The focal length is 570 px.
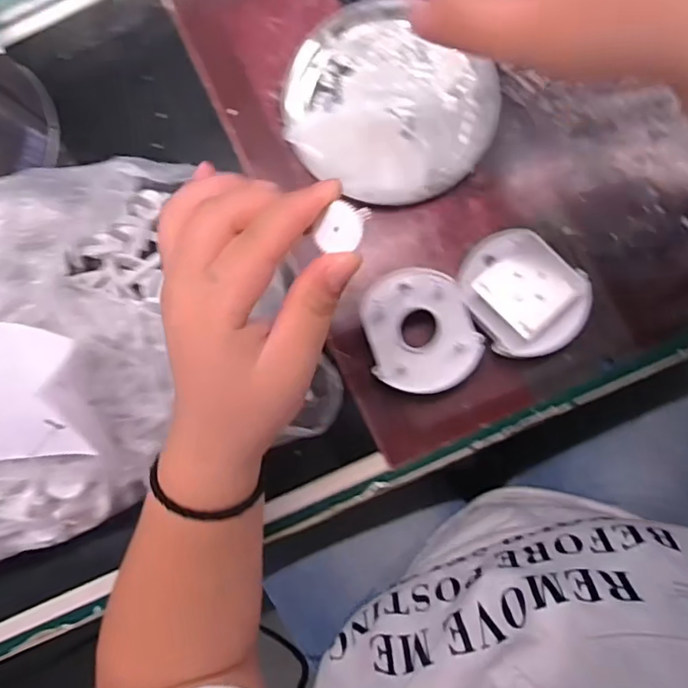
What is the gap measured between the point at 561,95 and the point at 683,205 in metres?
0.102

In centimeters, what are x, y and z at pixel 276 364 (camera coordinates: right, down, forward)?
(-2.6, 0.8, 22.0)

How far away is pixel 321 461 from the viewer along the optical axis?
35.3 cm

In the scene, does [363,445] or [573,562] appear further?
[363,445]

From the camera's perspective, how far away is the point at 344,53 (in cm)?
36.9

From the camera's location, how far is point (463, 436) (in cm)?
34.7

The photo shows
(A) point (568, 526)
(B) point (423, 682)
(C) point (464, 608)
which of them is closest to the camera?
(B) point (423, 682)

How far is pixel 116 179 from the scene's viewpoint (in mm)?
310

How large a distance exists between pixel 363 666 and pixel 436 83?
0.347 m

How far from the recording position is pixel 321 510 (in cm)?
35.6

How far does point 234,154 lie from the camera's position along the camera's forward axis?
372mm

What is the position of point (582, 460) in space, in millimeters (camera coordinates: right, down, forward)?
(238, 116, 567)

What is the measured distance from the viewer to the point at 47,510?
305 mm

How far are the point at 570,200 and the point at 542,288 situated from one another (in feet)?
0.262

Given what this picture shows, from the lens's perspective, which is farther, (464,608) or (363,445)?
(363,445)

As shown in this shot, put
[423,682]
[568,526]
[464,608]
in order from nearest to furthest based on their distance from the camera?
1. [423,682]
2. [464,608]
3. [568,526]

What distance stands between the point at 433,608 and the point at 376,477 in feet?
0.263

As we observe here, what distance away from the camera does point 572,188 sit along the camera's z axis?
0.353m

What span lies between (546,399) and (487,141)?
0.165 metres

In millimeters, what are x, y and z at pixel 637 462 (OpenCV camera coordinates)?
(280, 113, 542)

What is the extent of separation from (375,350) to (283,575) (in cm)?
31.0

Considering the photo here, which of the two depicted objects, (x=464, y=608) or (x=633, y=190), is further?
(x=633, y=190)

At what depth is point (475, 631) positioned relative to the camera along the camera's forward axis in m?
0.289
